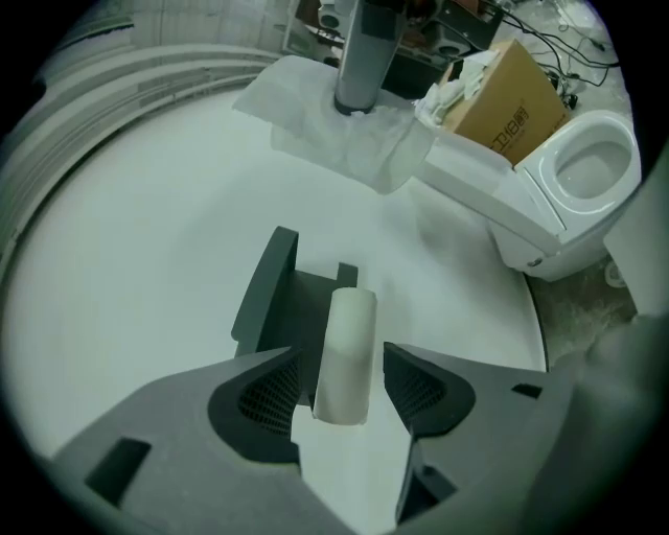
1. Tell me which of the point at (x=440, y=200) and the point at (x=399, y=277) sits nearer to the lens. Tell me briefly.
The point at (x=399, y=277), it seems.
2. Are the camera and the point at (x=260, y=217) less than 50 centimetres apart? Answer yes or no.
yes
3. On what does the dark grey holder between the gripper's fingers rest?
The dark grey holder rests on a white surface.
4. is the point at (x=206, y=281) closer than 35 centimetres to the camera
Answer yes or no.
yes
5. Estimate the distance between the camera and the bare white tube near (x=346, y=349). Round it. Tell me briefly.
It's roughly 9 centimetres from the lens.
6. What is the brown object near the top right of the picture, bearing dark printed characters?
It is a cardboard box.
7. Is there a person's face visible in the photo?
No, there is not.
